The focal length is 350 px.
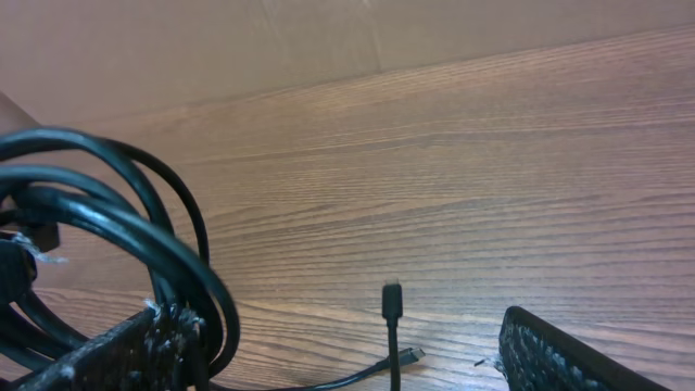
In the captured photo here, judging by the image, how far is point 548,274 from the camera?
0.949ft

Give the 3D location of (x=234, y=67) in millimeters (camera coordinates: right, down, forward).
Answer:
(-187, -213, 594)

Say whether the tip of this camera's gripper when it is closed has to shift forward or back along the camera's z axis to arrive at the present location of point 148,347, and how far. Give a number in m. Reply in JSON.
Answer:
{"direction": "back", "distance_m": 0.019}

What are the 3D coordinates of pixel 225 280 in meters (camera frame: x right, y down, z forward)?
(-0.129, 0.094, 0.382)

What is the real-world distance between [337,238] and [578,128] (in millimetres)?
282

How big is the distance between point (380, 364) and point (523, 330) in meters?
0.226

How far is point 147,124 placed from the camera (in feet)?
2.215

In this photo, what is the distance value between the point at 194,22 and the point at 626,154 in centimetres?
58.9

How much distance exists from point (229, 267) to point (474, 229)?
0.861 feet

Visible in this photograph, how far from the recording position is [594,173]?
0.335 m

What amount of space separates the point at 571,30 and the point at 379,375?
1.563 feet

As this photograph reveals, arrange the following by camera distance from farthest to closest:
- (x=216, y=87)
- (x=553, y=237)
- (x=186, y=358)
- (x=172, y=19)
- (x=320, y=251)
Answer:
(x=216, y=87), (x=172, y=19), (x=320, y=251), (x=553, y=237), (x=186, y=358)

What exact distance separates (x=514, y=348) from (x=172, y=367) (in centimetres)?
8.5

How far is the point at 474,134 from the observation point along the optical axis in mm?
411

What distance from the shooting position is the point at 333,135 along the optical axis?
1.593ft

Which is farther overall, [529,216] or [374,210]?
[374,210]

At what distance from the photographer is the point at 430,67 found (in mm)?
519

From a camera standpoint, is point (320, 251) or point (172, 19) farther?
point (172, 19)

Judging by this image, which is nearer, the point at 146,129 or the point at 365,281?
the point at 365,281

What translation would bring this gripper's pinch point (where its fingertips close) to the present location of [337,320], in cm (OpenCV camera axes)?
(-0.6, 8.0, 22.3)

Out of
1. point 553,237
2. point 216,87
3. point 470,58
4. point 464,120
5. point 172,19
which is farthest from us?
point 216,87

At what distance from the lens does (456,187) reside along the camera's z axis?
0.372 m

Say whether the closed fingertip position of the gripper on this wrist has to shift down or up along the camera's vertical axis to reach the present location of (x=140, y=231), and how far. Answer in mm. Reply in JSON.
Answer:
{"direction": "up", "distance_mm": 25}

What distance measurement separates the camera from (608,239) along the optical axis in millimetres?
293

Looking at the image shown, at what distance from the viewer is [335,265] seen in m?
0.355

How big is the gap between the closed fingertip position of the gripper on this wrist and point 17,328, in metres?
0.094

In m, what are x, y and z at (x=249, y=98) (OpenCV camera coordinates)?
(-0.168, -0.168, 0.619)
